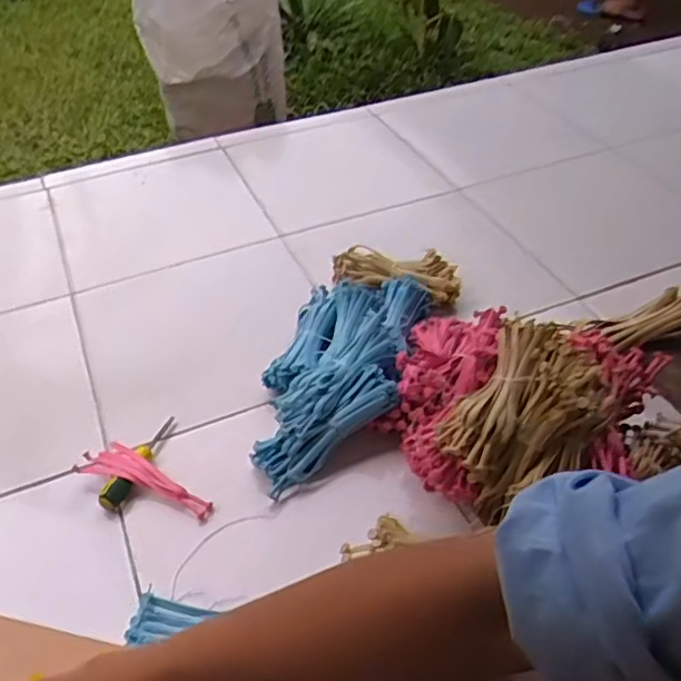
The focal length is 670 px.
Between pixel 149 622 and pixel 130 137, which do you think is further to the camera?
pixel 130 137

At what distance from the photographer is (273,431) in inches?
35.18

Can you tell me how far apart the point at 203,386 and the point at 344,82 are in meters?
1.237

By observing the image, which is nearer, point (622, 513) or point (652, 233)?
point (622, 513)

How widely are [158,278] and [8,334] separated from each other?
1.071ft

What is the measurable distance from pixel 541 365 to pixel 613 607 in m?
0.519

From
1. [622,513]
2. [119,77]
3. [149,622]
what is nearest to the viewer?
[622,513]

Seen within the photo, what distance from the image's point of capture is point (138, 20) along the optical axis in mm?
1600

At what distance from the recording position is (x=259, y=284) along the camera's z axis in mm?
1198

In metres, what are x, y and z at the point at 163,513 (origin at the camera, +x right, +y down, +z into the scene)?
(-0.224, 0.219, 0.850)

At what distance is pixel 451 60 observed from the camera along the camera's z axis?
241.3cm

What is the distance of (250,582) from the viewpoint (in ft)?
2.600

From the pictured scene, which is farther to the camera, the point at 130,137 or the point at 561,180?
the point at 130,137

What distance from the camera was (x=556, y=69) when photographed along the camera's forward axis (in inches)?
62.08

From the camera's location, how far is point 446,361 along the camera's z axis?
876mm

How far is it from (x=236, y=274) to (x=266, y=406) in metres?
0.361

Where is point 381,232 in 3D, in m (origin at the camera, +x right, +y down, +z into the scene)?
(0.080, -0.213, 1.322)

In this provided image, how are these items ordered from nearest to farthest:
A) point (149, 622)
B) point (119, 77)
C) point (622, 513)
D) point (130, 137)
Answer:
point (622, 513)
point (149, 622)
point (130, 137)
point (119, 77)

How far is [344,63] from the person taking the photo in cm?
216.8

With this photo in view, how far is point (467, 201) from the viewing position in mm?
1319

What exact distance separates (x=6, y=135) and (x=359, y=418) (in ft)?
5.688

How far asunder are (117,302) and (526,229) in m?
0.824

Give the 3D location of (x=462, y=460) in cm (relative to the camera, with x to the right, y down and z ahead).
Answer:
(13.7, 13.5, 75.7)
